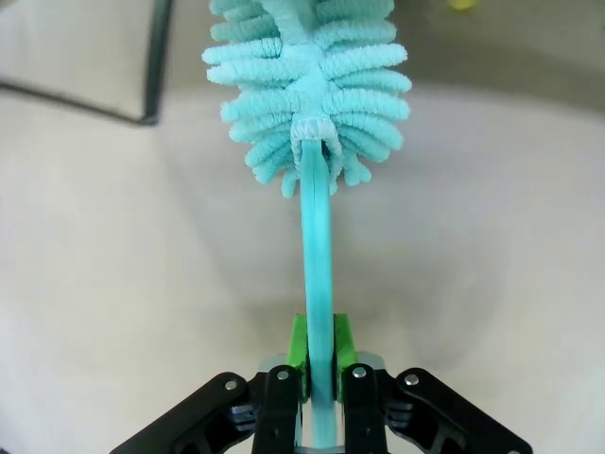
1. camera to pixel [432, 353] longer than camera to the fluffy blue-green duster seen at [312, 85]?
yes
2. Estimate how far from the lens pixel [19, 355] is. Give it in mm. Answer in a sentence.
Pixel [19, 355] appears at a camera distance of 289 mm.
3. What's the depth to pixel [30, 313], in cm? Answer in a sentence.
Pixel [30, 313] lies at roughly 26.7 cm from the camera.
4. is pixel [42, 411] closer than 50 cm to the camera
yes
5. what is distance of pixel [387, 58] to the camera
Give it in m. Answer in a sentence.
The distance between the lens and pixel [387, 58] is 0.110 m.
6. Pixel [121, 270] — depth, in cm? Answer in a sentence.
From where the picture was taken, pixel [121, 270] is about 22.7 cm away.
